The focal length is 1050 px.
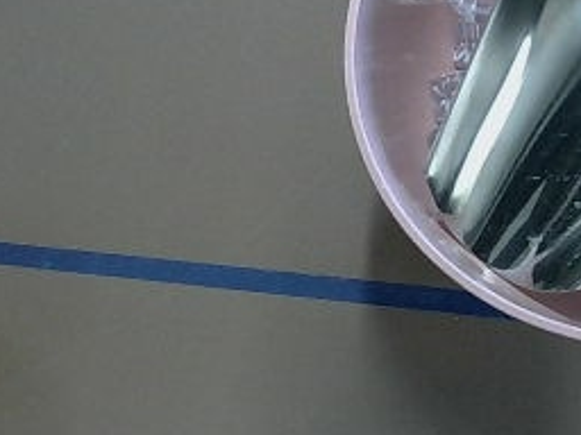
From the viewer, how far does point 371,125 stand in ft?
1.155

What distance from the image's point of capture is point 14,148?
48.6 centimetres

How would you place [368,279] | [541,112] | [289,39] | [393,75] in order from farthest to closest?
[289,39] > [368,279] > [393,75] > [541,112]

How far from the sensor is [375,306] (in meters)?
0.428

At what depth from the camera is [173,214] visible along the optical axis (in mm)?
460

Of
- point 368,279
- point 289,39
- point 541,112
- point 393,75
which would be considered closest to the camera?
point 541,112

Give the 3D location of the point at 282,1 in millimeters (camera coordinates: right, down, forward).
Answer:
(-3, -96, 467)

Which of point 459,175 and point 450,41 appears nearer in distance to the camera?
point 459,175

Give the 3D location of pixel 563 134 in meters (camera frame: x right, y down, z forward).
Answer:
(0.092, -0.028, 0.347)

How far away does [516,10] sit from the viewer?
349mm

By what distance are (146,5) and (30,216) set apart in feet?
0.353

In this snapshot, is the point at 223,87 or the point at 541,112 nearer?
the point at 541,112

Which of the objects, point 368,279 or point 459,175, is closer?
point 459,175

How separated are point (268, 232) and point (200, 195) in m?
0.035

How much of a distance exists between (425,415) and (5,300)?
0.628 ft

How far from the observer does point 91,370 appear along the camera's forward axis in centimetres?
45.4

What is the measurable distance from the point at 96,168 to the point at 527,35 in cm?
21.1

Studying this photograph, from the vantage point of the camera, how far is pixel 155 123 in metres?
0.471

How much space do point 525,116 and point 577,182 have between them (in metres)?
0.028

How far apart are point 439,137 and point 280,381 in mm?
131

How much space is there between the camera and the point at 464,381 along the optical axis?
413 millimetres

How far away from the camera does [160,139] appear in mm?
469

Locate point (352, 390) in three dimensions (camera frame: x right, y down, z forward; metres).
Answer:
(0.025, 0.070, 0.424)
